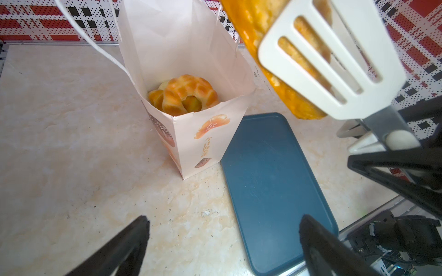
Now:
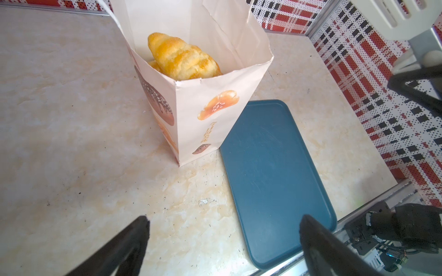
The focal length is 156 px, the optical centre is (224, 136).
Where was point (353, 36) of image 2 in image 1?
hidden
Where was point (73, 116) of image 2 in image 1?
[89, 136]
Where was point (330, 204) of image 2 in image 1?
[332, 214]
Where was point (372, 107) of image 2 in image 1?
hidden
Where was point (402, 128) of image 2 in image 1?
hidden
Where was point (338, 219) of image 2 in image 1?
[340, 229]
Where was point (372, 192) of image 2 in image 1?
[376, 201]
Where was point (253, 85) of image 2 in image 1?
[241, 109]
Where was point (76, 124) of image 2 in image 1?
[92, 144]
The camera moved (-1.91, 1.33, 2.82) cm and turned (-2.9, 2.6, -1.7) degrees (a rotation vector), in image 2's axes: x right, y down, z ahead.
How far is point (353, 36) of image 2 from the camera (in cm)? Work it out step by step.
Match in image 1: hidden, so can't triangulate
Depth by eye ≈ 66.2 cm
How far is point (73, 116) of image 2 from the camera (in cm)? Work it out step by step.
Match in image 1: (89, 136)
Lens distortion: small
Without the rotation = (89, 136) rotated by (2.9, -2.6, 1.7) degrees = (76, 124)
Parallax in y = 124 - 116 = 8 px, too small to triangulate
Depth by eye ≈ 33.1 cm
